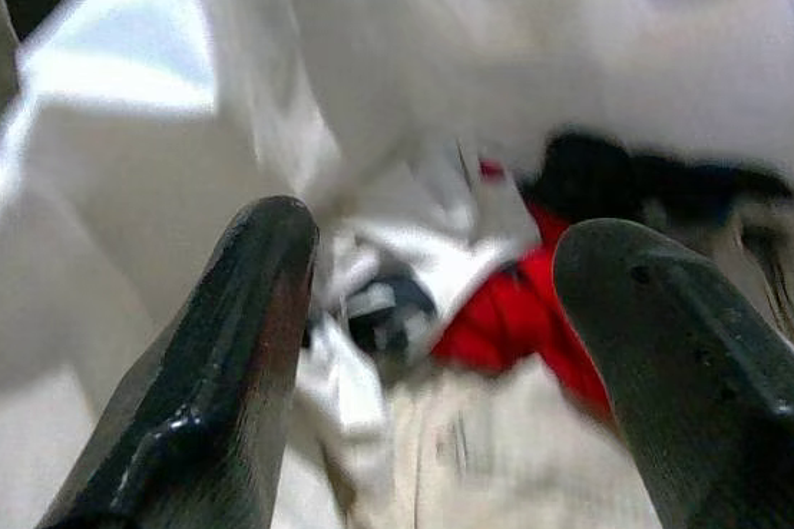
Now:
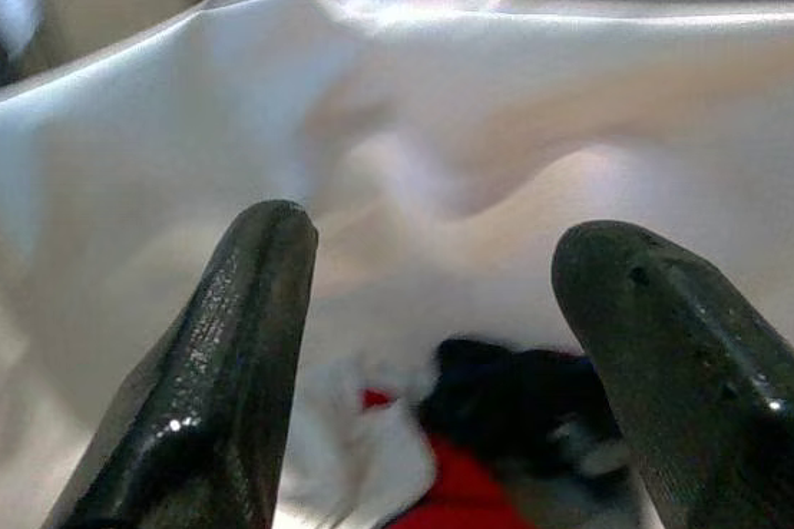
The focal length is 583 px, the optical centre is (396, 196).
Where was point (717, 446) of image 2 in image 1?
on the gripper
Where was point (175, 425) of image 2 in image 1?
on the gripper
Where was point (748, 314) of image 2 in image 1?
on the gripper
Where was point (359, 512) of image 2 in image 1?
[483, 255]
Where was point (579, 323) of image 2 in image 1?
on the gripper
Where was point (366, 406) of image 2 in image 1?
[481, 175]
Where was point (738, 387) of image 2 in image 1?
on the gripper
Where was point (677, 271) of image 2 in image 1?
on the gripper
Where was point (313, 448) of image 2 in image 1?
[440, 202]
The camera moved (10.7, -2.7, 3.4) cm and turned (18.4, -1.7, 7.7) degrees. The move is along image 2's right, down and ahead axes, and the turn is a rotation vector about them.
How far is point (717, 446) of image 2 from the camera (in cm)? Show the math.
Match in image 1: it moves with the camera, so can't triangulate
Estimated depth ≈ 6.4 cm
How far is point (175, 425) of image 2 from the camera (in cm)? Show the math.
Match in image 1: it moves with the camera, so can't triangulate
Estimated depth ≈ 5.5 cm
